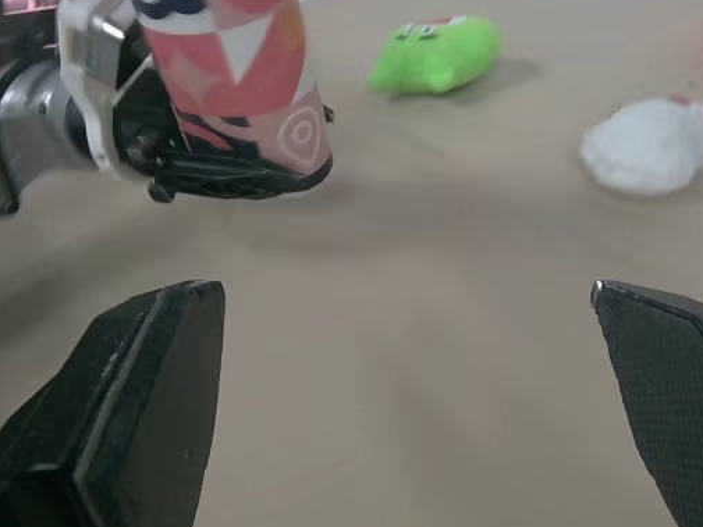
Distance of the green plush located at x=437, y=54 from the lens, in centimetres? Tell me briefly.
43 centimeters from the camera.
What's the distance from my viewpoint to the spot at pixel x=234, y=49, in centimetres? Tell me briefly.
Maybe 23 centimeters.
Looking at this photo, what's the depth of the spot at pixel x=650, y=456, in centimetres? Tell me briefly.
About 8 centimeters.
Along the viewing direction, how far away is the spot at pixel x=173, y=327, in centimetres? Tell me briefly.
7 centimeters from the camera.
Camera distance of the spot at pixel x=295, y=182, in centimetres? Tell me briefly.
Approximately 29 centimeters.
Depth estimate for the spot at pixel x=624, y=148, please. (Unit: centimetres) Answer in a sentence.
I'd estimate 32 centimeters.
Less than 70 centimeters from the camera: is that where the spot at pixel x=13, y=109 is? (yes/no)
Yes.
What's the 3D distance the spot at pixel x=188, y=155 to the green plush located at x=437, y=54, in centimetres? Answer in a sentence.
I get 23 centimeters.
